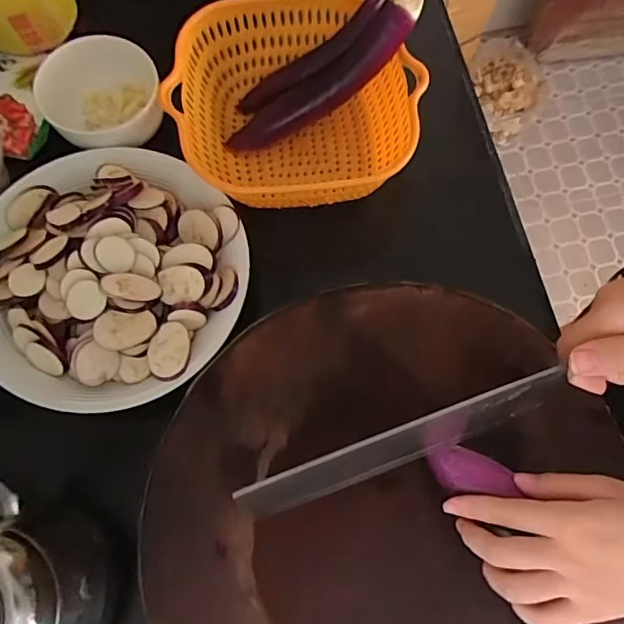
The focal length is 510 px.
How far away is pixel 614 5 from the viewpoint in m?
1.294

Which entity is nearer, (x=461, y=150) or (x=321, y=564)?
(x=321, y=564)

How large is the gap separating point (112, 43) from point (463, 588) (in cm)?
53.2

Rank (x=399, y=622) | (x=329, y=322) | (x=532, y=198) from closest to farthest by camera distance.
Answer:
(x=399, y=622)
(x=329, y=322)
(x=532, y=198)

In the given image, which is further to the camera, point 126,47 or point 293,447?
point 126,47

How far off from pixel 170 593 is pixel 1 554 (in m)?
0.107

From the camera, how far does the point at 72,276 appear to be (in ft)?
1.308

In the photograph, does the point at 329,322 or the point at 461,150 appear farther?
the point at 461,150

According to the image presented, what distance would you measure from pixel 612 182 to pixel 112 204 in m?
1.343

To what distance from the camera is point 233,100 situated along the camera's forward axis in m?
0.521

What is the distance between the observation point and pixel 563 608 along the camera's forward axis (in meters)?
0.291

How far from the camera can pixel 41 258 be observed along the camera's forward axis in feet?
1.317

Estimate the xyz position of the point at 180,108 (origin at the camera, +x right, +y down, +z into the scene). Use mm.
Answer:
(-105, -166, 438)

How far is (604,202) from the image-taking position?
1.303 meters

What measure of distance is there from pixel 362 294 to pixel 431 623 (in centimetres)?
24.6

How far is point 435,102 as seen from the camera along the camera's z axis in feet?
1.691

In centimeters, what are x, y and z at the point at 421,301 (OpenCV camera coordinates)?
(9.1, -0.9, 41.7)

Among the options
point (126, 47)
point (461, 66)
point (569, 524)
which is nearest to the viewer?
point (569, 524)

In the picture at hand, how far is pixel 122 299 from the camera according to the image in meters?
0.395

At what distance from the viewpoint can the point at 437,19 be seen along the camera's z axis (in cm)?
55.2

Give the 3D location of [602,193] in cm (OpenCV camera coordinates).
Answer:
(77.3, -31.4, 130.9)

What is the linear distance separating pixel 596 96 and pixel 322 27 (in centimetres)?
125.7

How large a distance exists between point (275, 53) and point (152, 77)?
0.118 m
